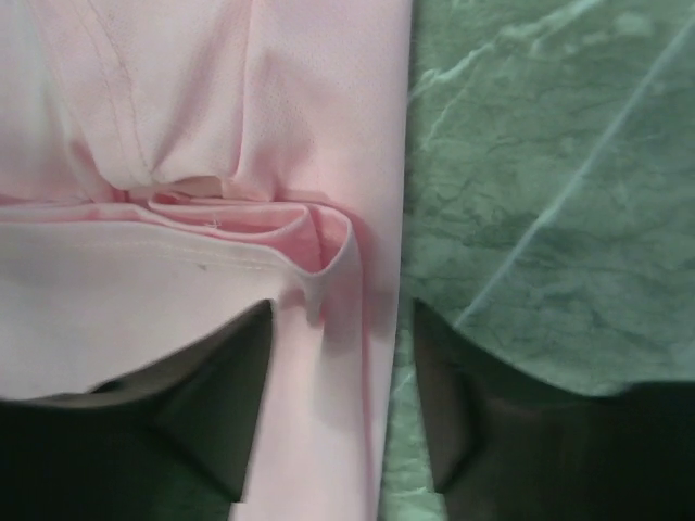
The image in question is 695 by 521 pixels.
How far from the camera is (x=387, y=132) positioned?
13.2cm

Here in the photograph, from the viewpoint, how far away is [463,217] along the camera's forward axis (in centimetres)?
14.6

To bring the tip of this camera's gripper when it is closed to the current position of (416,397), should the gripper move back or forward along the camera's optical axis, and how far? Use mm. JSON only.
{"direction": "forward", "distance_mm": 29}

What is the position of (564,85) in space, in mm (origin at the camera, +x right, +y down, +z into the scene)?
(61, -51, 124)

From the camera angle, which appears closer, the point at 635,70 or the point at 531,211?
the point at 635,70

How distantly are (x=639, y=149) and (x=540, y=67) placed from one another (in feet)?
0.125

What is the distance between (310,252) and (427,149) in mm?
52

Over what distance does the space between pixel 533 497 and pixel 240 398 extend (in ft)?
0.248

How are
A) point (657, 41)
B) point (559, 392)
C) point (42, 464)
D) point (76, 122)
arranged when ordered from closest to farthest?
point (42, 464) < point (559, 392) < point (657, 41) < point (76, 122)

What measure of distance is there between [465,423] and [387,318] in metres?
0.084

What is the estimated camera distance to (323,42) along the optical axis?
0.123m

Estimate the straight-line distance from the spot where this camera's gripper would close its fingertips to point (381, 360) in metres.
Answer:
0.031

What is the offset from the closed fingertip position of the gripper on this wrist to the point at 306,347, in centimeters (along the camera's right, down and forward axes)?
(-1.3, 1.5, 1.2)

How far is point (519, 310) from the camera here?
153 millimetres

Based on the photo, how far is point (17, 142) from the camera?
173 millimetres

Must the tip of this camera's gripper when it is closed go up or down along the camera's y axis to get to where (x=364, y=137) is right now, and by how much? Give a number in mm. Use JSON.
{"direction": "up", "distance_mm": 56}

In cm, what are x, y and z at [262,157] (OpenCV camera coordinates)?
(-3.1, -3.3, 13.9)

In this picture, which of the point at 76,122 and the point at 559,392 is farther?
the point at 76,122

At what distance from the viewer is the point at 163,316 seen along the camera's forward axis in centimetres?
17.3

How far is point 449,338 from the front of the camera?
106 millimetres

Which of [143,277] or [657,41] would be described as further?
[143,277]

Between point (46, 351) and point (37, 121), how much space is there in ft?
0.340

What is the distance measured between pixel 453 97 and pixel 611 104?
0.045 metres

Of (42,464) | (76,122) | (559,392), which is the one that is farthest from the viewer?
(76,122)

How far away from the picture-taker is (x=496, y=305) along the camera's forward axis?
15.4cm

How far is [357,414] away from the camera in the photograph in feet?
0.558

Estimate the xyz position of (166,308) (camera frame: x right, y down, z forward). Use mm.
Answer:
(-76, 20, 171)
